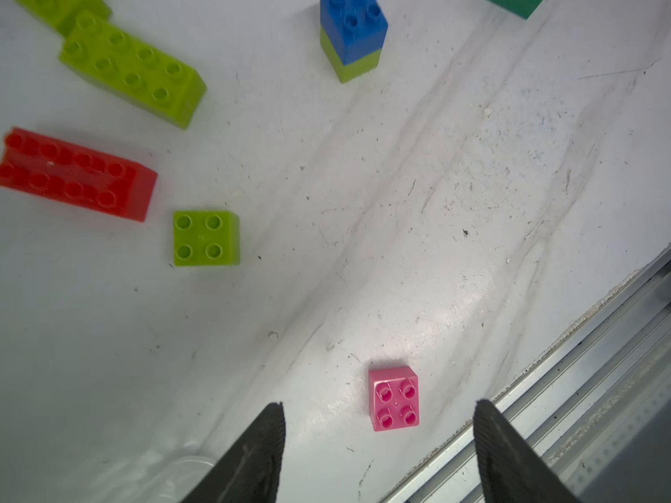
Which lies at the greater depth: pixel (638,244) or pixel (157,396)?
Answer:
pixel (638,244)
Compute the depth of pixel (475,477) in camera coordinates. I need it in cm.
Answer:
20.7 cm
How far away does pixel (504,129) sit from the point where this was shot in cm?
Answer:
21.7 cm
